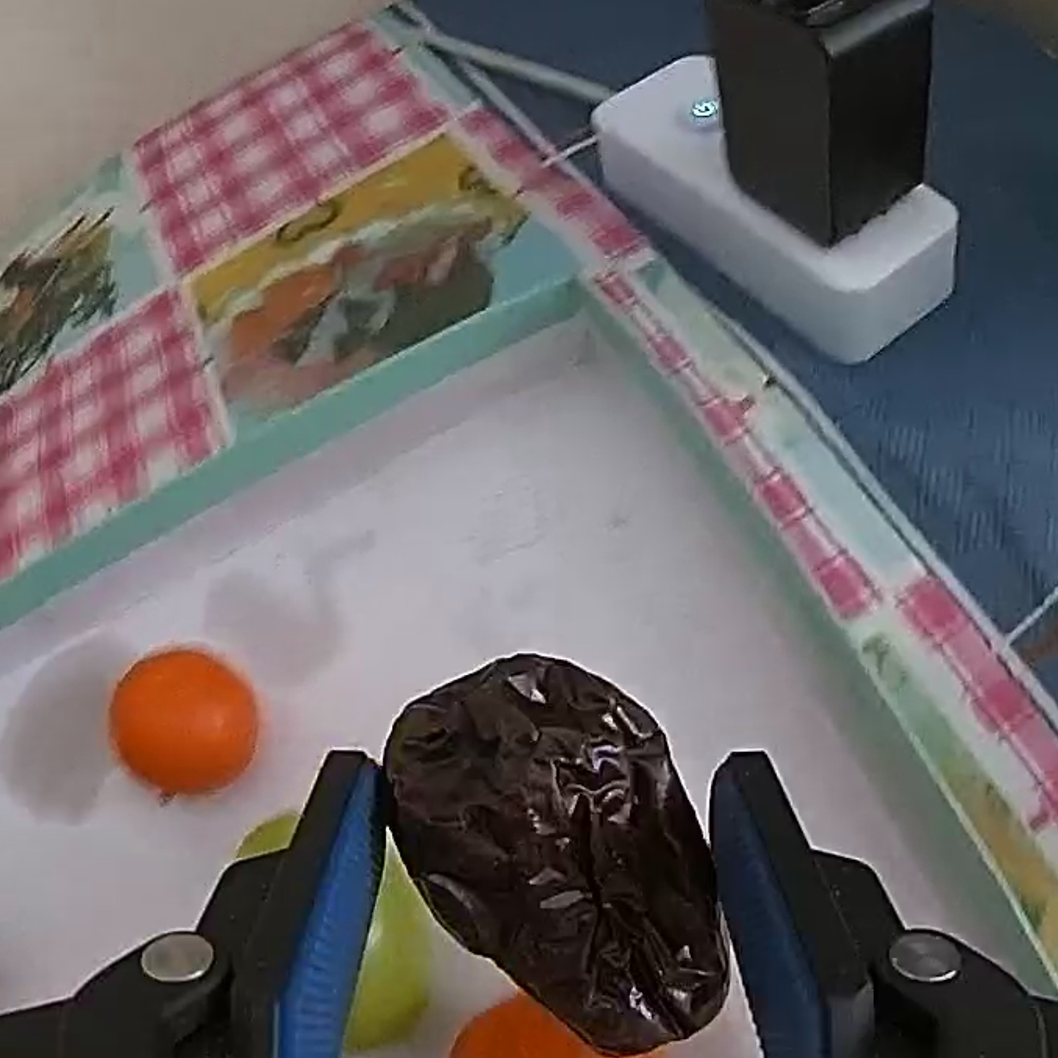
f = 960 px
1. If this were one lens of a stereo pair, which would show the smaller disparity between left and right images: the green fruit at (389, 999) or the dark brown wrinkled date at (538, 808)?
The green fruit
2. If the two objects were slid sideways until they lined up along the camera's line of sight, which would be blocked from view, the dark brown wrinkled date or the green fruit at (389, 999)?
The green fruit
3. To get the green fruit at (389, 999) sliding away from the orange at (182, 716), which side of it do I hit, left or right, camera view?
Left
4. If the gripper ignored the item closer to the image's bottom edge, which of the green fruit at (389, 999) or the dark brown wrinkled date would it pick?
The dark brown wrinkled date
5. If a line-scan sensor read this frame column by column starting from the left edge, which would it capture first, the dark brown wrinkled date or the orange at (182, 716)?
The orange
6. In standard image coordinates, where y grows downward, which of the green fruit at (389, 999) or the dark brown wrinkled date has the smaller y value?
The dark brown wrinkled date
